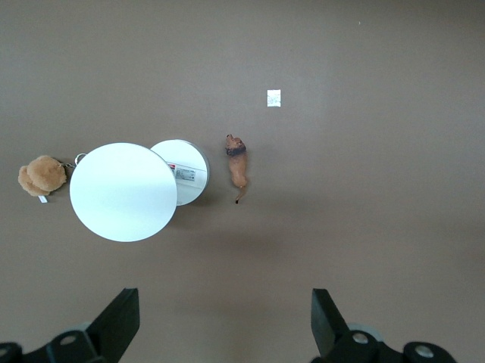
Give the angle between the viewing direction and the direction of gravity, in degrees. approx. 9°
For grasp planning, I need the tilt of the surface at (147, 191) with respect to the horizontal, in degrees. approx. 9°
